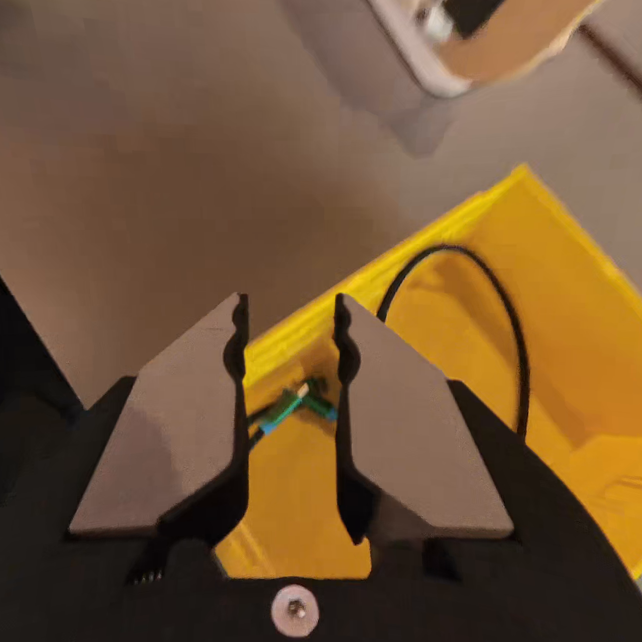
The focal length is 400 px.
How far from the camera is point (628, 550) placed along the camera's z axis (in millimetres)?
226

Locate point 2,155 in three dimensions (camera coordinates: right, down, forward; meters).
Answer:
(-0.280, -0.144, 0.336)

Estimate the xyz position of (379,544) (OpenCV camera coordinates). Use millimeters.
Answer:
(10, 41, 73)

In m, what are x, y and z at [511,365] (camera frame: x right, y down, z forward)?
(0.153, 0.038, 0.342)

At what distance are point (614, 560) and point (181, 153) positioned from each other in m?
0.387

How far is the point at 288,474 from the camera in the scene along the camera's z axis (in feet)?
0.982

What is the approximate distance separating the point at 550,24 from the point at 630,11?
0.279 metres

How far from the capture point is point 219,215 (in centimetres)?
34.7

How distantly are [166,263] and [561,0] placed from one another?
321mm

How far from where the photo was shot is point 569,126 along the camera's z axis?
0.408 meters

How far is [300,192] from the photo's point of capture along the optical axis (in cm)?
36.1

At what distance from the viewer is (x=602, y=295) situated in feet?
0.881

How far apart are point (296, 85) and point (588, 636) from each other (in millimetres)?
428

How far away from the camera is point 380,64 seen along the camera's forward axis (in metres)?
0.402

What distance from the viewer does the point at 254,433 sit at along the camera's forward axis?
27.6 centimetres

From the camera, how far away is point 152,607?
47 mm

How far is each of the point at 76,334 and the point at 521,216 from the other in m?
0.340
